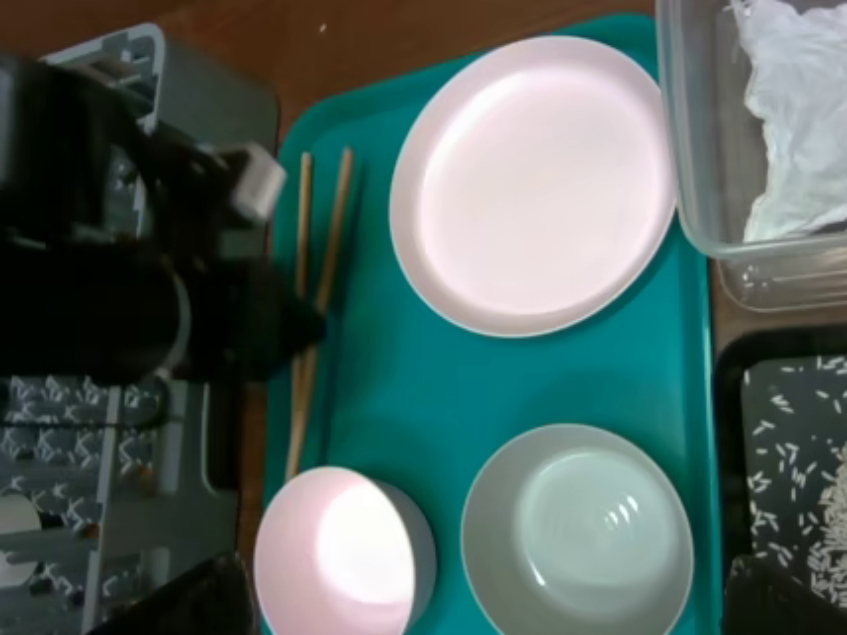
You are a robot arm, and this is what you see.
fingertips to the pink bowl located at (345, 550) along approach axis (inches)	10.2
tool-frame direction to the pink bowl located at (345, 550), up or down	down
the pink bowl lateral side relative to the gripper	left
